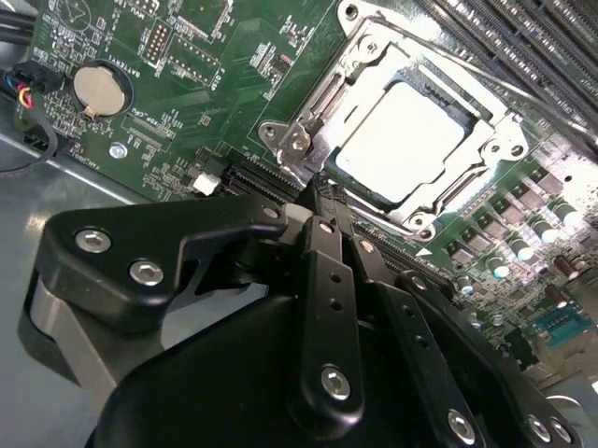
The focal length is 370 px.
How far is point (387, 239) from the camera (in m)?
0.192
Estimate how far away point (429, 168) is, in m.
0.161
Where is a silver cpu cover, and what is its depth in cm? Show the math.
Pixel: (420, 149)
Endpoints: (355, 197), (446, 59)
Apparent size = sqrt((446 - 355)^2 + (197 - 59)^2) = 165 px
Real size: about 6.7 cm
Distance from the camera = focal length * real size / apparent size = 370 * 6.7 / 165 = 15.0 cm
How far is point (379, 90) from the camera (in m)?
0.143
